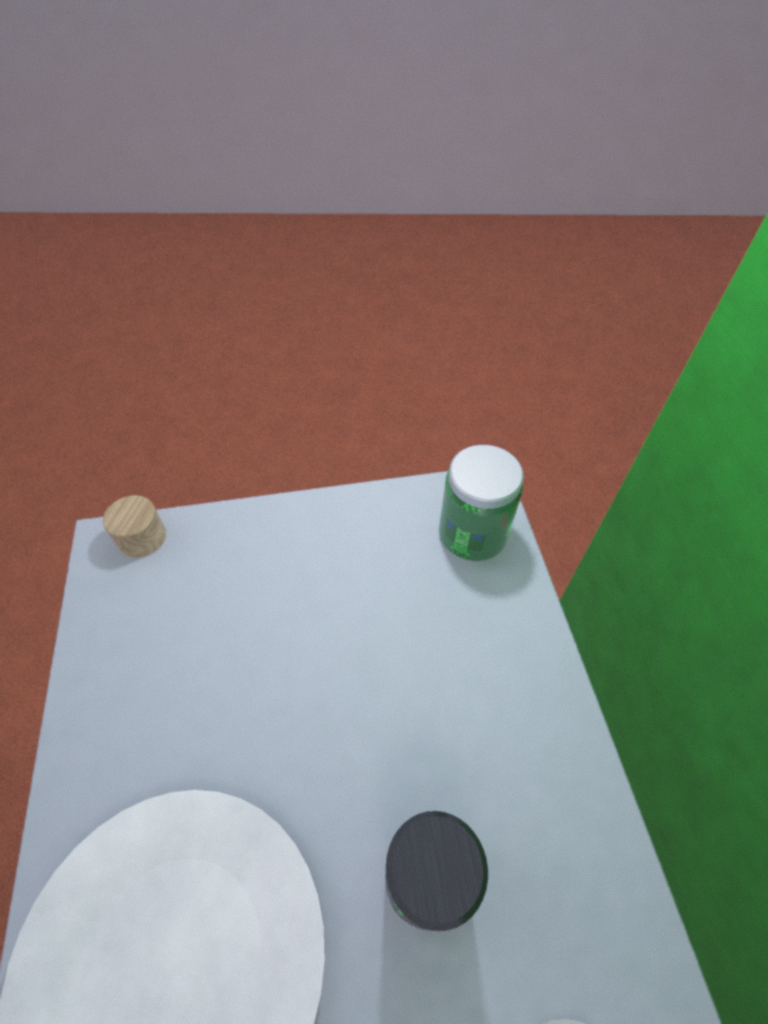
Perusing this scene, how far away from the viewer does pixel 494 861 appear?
47.5 centimetres

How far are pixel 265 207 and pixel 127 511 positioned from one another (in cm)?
214.2

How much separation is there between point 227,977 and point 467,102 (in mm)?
2459

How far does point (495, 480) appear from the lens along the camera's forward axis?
0.564 m

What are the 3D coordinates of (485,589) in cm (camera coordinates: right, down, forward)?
(10.9, 8.3, 62.1)

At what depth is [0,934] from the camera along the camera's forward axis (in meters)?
0.981

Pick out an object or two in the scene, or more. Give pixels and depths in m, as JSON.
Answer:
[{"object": "can", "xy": [436, 871], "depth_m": 0.367}]

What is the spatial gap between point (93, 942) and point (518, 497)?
0.511 metres

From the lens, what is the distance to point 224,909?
45.3 cm

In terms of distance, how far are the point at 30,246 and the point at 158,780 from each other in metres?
2.431

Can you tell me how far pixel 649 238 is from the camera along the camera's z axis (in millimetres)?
2265

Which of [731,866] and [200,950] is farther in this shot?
[731,866]

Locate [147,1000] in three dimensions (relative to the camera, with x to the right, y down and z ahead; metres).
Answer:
(-0.172, 0.356, 0.421)

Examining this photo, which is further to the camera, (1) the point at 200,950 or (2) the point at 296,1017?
(1) the point at 200,950

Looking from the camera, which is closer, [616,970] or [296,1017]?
[296,1017]

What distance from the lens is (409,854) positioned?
37.2 cm

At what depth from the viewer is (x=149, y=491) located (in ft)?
5.033

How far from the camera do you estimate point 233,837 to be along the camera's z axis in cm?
47.5
